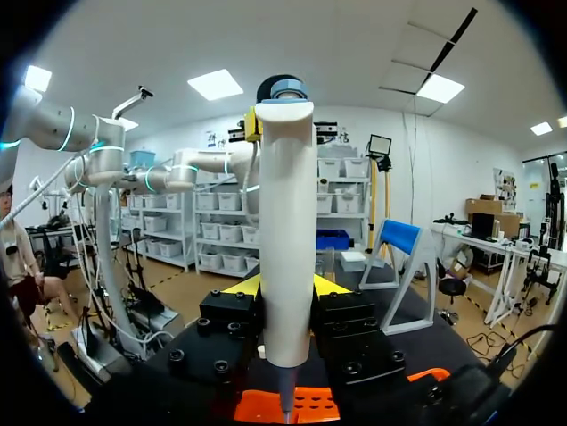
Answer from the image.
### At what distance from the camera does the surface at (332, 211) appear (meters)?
roughly 2.23 metres

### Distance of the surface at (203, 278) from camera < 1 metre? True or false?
false

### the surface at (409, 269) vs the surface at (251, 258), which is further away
the surface at (251, 258)

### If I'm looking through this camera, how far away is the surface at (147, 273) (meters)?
roughly 2.21 metres

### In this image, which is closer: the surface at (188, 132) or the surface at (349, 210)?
the surface at (349, 210)

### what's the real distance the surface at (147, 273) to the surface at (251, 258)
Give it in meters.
roughly 1.70 metres

